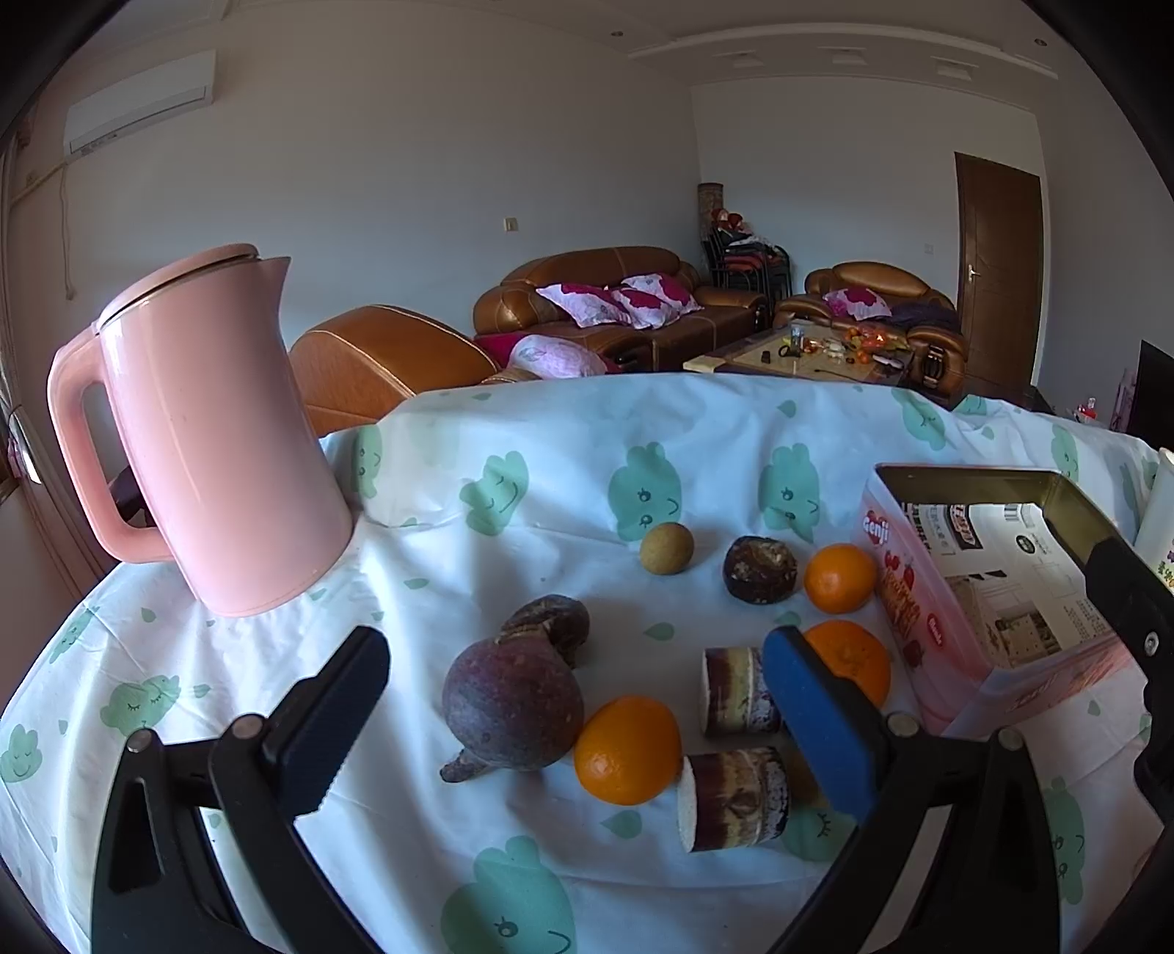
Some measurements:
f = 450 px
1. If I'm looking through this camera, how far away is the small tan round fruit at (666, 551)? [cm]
22 centimetres.
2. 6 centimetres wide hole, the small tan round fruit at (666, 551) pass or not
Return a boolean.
True
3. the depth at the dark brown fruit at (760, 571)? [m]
0.20 metres.
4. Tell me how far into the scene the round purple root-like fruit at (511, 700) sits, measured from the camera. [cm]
13 centimetres.
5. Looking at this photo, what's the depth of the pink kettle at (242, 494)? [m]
0.21 metres.
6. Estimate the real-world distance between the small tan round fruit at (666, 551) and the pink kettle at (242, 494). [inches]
10 inches.
